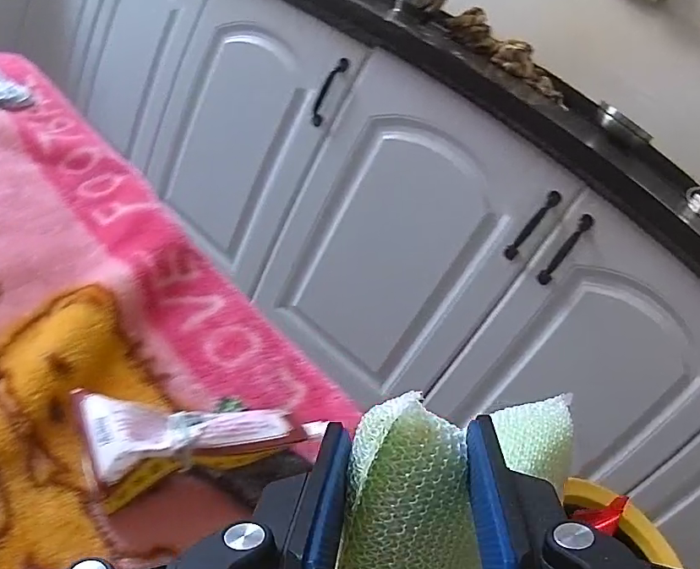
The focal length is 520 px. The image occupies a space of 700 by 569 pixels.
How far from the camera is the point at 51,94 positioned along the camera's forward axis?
1.589ft

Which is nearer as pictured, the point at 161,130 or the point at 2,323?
the point at 2,323

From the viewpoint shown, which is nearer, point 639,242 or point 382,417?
point 382,417

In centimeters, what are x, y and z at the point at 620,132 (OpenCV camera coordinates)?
(56.1, -33.1, 95.9)

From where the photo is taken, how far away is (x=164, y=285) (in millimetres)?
352

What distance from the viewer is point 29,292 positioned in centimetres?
29.3

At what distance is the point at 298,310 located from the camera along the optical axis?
3.324ft

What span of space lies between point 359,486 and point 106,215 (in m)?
0.354

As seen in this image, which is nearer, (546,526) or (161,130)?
(546,526)

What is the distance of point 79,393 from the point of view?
0.233 metres

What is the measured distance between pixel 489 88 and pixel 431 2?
462 mm

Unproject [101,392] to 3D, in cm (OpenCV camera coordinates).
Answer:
(-14.2, 5.9, 26.8)

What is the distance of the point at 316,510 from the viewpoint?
8.7 cm

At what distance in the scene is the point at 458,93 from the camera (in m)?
0.724

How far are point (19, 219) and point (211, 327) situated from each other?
0.176 metres

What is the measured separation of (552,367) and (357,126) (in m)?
0.501

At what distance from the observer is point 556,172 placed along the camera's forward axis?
68.6 centimetres
